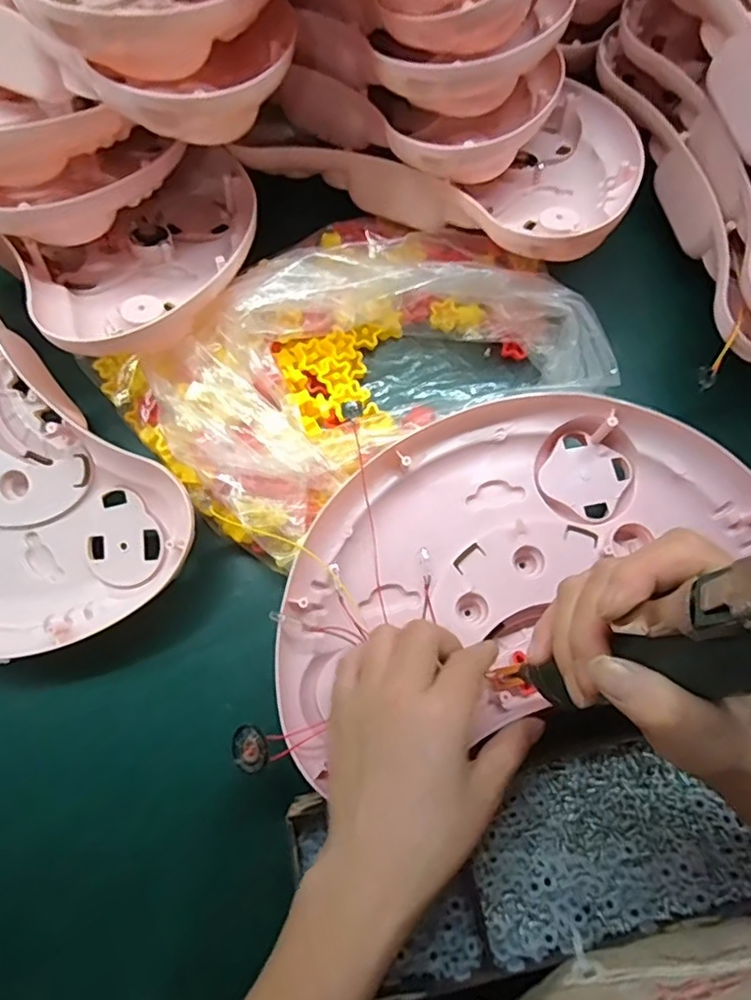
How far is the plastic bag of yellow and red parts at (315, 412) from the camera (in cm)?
43.5
